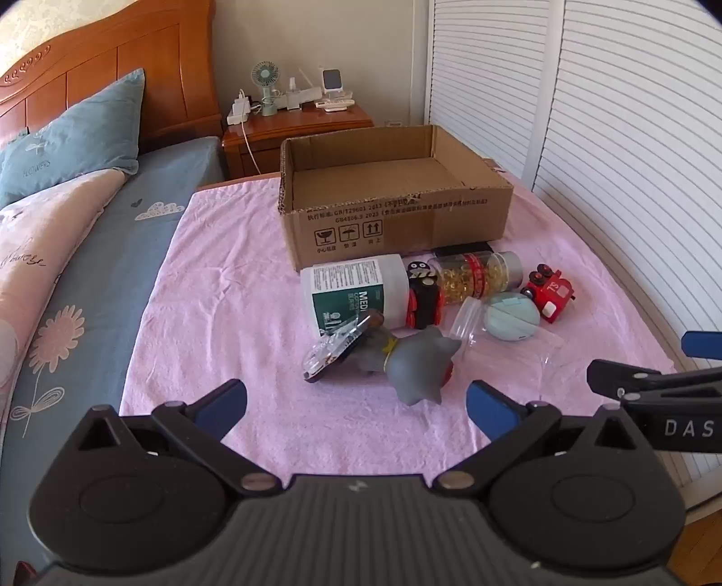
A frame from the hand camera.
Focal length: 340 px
<question>Can you tell if point (500,286) is more than 15 cm away from the camera? True or false?</question>
<answer>True</answer>
<question>From the camera's point of view, which is nearer: point (247,453) or point (224,188)?</question>
<answer>Point (247,453)</answer>
<question>Would you say point (266,451) or point (250,132) is farther from the camera?</question>
<answer>Point (250,132)</answer>
<question>Please report the distance between the lens and point (387,398). [centimeters]</question>
<answer>25.3 cm</answer>
<question>Point (413,58) closer than 70 cm to the lens? True or false?</question>
<answer>False</answer>
